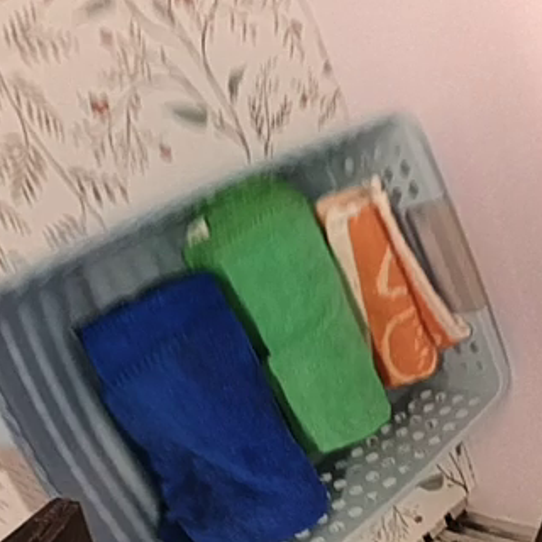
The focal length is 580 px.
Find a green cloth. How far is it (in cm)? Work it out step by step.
Pixel: (263, 248)
Endpoints: (222, 191), (373, 430)
Apparent span = sqrt((373 - 222)**2 + (430 - 191)**2) = 283 px
Physical span ~ 16.3 cm
Depth = focal length * physical span / apparent span = 580 * 16.3 / 283 = 33.4 cm
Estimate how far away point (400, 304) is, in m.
0.35
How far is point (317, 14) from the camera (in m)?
0.43
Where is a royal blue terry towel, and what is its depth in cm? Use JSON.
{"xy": [183, 388], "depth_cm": 27.5}
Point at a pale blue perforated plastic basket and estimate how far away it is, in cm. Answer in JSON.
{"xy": [19, 358], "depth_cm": 28.1}
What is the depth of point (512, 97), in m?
0.33
